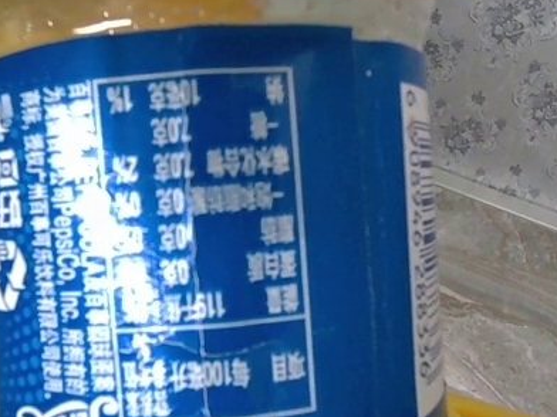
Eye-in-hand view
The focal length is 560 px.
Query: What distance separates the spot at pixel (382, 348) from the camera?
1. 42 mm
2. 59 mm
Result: 2
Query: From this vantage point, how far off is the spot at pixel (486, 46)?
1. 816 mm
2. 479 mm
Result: 2
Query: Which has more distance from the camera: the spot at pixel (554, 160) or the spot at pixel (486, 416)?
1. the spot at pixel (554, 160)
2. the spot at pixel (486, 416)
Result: 1
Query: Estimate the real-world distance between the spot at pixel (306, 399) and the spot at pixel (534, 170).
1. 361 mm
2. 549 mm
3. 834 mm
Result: 2
